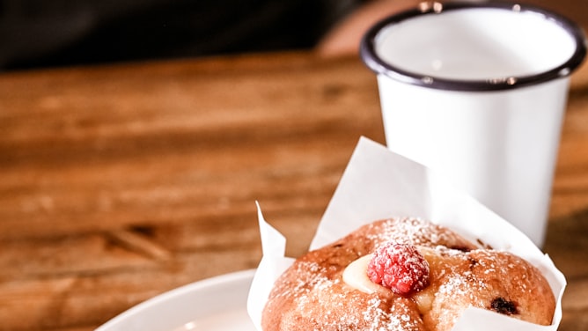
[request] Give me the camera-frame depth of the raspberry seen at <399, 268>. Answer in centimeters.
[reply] Its depth is about 44.5 centimeters.
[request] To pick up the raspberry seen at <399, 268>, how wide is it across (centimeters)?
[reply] Roughly 2.0 centimeters.
